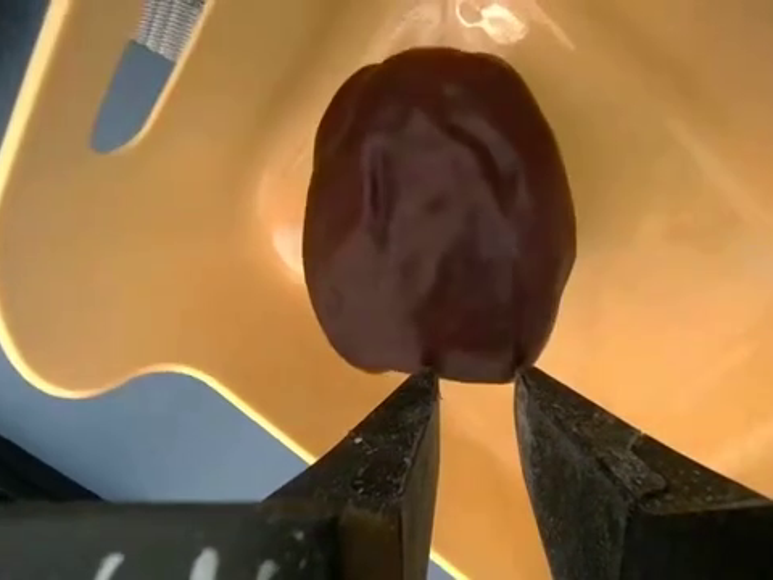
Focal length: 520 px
**Question:** Right or left: which way to slide the gripper toward the tray at (757, 242)?
**Answer:** Right for the tray at (757, 242).

**Question:** What distance separates the fruit at (438, 234) from the camera?
**Answer:** Roughly 10.5 cm from the viewpoint.

**Question:** How far forward of the tool tip is the tray at (757, 242), along the tool axis?
**Answer:** 4.3 cm from the fingertips.

**Question:** If the jaws kept going straight ahead, would they pass within 5 cm of the fruit at (438, 234)? Yes or no?
**Answer:** yes

**Question:** how far up or down should you move the gripper, in its own frame, to line up on the tray at (757, 242)?
**Answer:** 2.0 cm up in the tool frame.

